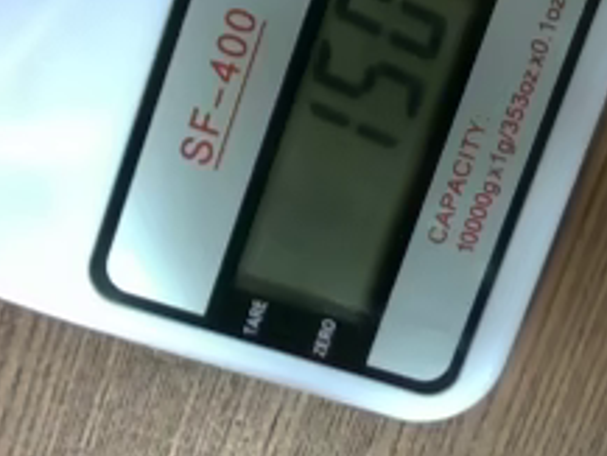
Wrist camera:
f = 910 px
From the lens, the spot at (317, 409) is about 16 centimeters away.
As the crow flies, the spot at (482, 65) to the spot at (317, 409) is 7 centimeters.
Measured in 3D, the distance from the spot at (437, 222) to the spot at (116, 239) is 5 centimeters.
